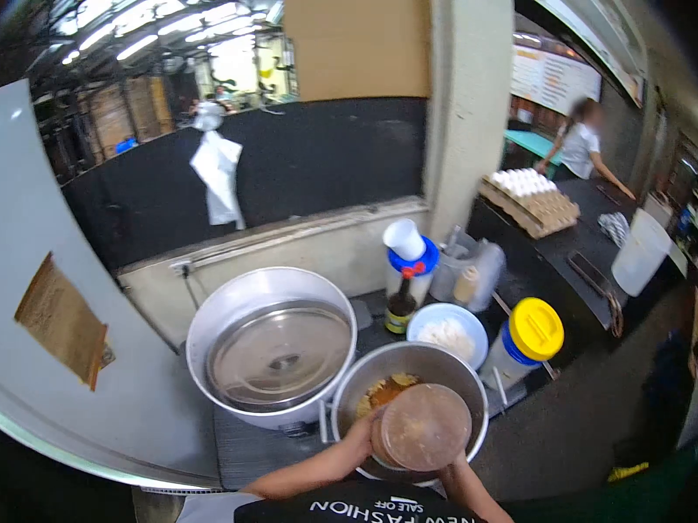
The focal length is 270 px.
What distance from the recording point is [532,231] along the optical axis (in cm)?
67.7

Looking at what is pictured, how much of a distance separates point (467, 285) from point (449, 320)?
129mm

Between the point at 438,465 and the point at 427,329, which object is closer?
the point at 438,465

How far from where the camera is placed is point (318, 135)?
2.333ft

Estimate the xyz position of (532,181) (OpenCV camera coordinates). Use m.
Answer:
(0.662, -0.291, 0.764)

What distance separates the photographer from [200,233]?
0.661 metres

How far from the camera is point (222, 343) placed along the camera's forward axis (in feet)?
2.246

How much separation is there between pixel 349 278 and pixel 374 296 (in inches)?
4.31

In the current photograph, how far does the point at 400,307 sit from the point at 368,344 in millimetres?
196

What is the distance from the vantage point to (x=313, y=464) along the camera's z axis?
1.140 ft

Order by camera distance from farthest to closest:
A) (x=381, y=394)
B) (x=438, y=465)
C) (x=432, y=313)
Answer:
(x=432, y=313) > (x=381, y=394) > (x=438, y=465)

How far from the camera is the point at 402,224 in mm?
784

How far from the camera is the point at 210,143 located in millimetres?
538

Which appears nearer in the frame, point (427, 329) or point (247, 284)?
point (247, 284)

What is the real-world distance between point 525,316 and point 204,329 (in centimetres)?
86.1

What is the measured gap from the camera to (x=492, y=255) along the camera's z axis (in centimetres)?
75.8

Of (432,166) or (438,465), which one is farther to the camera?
(432,166)

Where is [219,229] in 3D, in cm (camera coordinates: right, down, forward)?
(-35.5, -9.0, 67.5)

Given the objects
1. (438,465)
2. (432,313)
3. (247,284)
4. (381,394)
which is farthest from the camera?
(432,313)

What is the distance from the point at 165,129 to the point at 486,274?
101.3 centimetres

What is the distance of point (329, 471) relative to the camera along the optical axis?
0.347 metres

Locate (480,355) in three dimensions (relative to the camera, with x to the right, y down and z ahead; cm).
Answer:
(40.8, 28.5, 71.6)

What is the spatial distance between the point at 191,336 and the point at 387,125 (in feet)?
2.701
